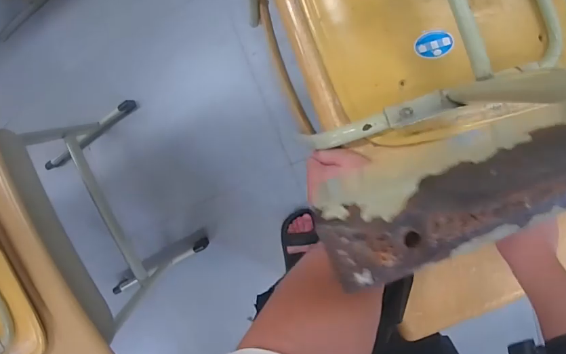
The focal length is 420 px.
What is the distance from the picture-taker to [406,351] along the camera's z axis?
0.566 meters

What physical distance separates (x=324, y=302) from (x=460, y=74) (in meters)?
0.318

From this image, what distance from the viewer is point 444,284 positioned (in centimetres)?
49.9

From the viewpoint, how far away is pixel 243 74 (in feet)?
4.069

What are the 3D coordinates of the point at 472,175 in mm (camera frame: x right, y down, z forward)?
(36, -1, 74)

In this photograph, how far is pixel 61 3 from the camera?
1211 mm

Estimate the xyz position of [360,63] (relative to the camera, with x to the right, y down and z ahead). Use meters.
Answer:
(0.083, -0.130, 0.456)

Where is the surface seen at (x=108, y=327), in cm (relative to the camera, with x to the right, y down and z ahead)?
(-33.3, 26.1, 68.6)

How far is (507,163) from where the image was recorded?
73 millimetres

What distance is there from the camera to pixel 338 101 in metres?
0.472

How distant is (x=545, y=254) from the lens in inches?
14.72

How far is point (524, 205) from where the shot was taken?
70 mm

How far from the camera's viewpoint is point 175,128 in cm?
126.0
